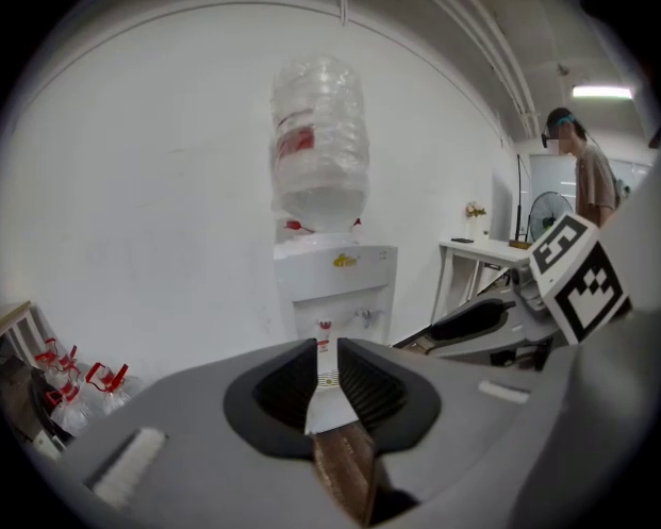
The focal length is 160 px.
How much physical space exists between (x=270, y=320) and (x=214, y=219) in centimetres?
43.9

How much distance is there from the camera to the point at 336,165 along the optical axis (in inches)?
12.49

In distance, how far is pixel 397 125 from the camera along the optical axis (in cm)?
59.3

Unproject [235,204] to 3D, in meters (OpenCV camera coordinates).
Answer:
(-0.312, -0.197, 0.465)

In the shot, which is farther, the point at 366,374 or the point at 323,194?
the point at 323,194

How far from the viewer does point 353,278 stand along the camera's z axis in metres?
0.354

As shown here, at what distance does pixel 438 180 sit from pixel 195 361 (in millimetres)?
1577

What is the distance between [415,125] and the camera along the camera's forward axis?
62.8 centimetres

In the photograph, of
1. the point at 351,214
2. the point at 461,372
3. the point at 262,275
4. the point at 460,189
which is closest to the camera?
the point at 461,372

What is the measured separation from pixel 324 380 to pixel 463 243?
3.490 ft

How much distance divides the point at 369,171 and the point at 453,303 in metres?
1.381

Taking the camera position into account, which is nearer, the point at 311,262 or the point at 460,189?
the point at 311,262

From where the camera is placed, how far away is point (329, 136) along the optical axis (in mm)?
292

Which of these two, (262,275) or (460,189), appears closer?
(262,275)

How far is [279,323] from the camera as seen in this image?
0.635 meters

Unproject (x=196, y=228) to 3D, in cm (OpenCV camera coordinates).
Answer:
(-44.5, -11.9, 43.3)

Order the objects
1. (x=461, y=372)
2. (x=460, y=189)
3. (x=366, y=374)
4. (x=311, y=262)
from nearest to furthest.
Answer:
(x=461, y=372)
(x=366, y=374)
(x=311, y=262)
(x=460, y=189)

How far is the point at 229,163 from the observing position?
41.8 centimetres

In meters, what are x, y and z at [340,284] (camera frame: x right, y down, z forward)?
(0.021, 0.044, 0.347)

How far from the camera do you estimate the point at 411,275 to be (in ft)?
2.847

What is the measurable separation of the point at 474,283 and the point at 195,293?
2.088 m

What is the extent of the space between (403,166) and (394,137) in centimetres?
14.6

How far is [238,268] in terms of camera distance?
524 millimetres
